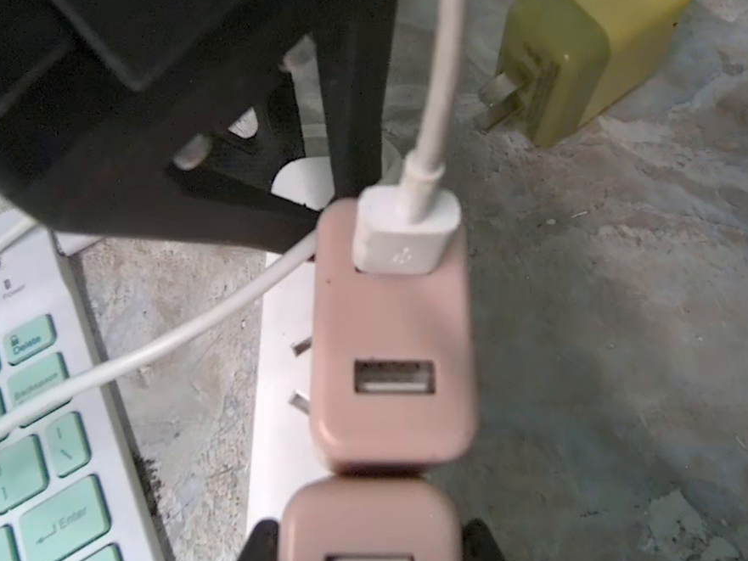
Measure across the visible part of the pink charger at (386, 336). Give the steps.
Real size ≈ 2.4 cm
Opposite edges: (313, 336), (470, 336)
Size in the image = 470 - 313 = 157 px
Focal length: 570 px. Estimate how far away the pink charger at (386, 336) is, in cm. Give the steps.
Distance = focal length * real size / size in the image = 570 * 2.4 / 157 = 8.7 cm
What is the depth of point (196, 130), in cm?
8.3
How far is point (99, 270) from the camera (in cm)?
17.2
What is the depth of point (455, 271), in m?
0.09
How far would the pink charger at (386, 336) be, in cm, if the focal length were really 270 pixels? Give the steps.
Distance = focal length * real size / size in the image = 270 * 2.4 / 157 = 4.1 cm
